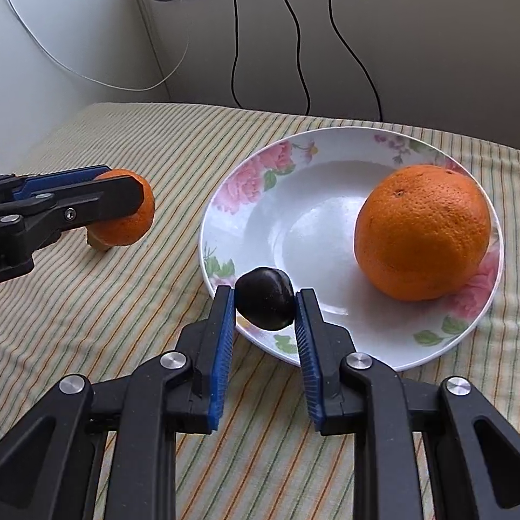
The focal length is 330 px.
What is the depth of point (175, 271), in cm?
21.6
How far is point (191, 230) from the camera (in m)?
0.240
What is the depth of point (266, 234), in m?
0.211
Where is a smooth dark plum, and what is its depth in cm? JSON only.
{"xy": [265, 298], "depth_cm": 11.0}
